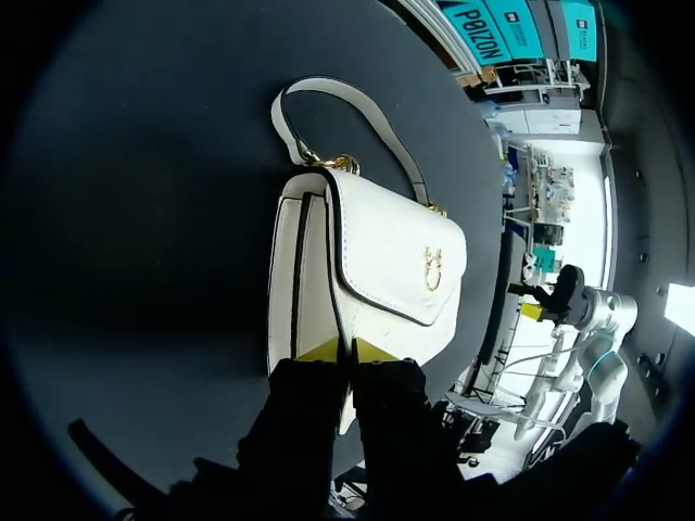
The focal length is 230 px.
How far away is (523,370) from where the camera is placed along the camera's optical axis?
9.598ft

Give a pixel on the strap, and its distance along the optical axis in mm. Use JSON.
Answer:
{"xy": [364, 103], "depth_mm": 168}

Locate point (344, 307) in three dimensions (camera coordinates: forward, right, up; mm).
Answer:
(98, -1, -21)

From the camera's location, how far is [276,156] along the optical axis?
134 millimetres

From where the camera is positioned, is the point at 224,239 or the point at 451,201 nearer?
the point at 224,239

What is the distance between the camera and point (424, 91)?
246mm

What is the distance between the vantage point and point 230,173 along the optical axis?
0.383 feet

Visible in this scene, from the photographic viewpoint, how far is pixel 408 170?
223 mm

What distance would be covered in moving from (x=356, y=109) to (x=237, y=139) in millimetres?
112

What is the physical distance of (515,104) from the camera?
2215 millimetres

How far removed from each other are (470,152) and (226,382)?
50.7 centimetres

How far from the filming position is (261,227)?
0.443ft

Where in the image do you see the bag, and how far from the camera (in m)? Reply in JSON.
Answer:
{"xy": [375, 261], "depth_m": 0.107}

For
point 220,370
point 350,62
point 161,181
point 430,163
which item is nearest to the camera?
point 161,181

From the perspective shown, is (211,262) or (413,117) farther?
(413,117)

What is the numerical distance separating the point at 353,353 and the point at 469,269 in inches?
15.11

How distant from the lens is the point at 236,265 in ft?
0.415

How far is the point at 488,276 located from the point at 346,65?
56.6 cm

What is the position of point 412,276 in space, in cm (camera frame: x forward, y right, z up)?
(13.0, 3.8, -1.0)
